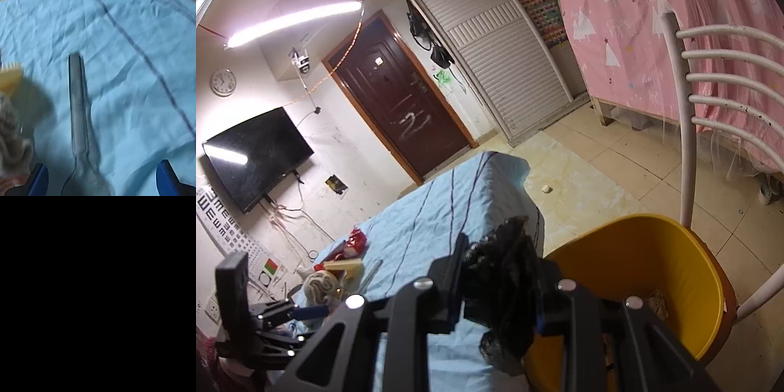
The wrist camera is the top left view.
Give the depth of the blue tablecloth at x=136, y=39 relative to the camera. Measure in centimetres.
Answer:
20.4 centimetres
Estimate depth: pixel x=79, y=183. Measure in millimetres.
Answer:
134 millimetres
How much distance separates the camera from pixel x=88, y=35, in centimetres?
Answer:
21.0 centimetres
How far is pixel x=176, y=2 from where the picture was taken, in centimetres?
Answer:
24.0 centimetres
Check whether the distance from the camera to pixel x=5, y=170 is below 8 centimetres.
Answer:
no
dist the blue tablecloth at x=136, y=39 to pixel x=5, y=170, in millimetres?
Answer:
161 millimetres
